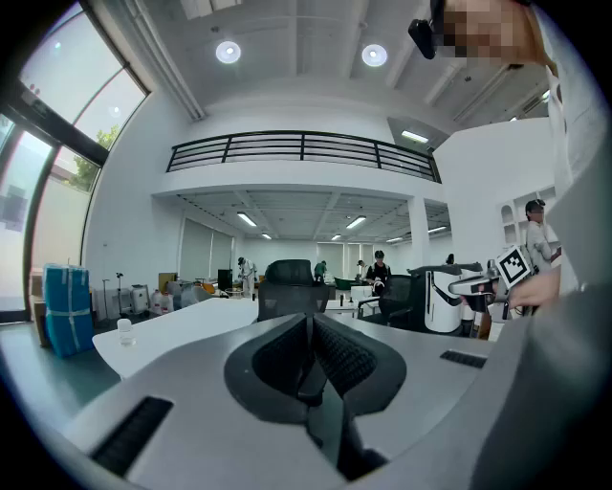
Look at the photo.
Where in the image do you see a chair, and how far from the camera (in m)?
(289,288), 0.95 m
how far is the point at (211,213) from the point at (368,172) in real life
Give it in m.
4.68 m.
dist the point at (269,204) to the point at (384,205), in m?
2.95 m.
